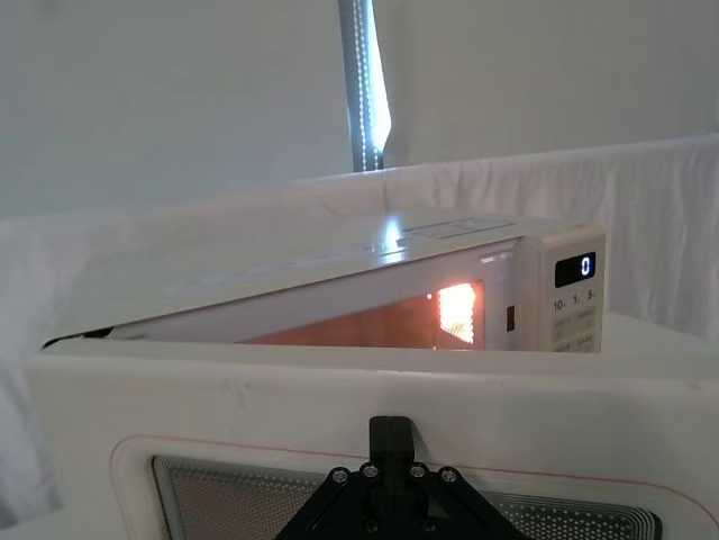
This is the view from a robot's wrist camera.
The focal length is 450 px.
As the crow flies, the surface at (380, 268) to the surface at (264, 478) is 6.6in.
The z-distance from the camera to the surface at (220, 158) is 31.3in.
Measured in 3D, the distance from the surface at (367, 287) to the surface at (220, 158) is 23.1in.
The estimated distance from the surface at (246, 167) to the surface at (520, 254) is 23.1in.
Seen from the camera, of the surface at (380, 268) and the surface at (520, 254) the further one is the surface at (520, 254).
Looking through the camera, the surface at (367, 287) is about 12.3in away.
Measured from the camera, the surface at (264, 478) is 7.4in away.
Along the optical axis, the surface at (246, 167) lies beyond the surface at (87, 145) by 4.5in.
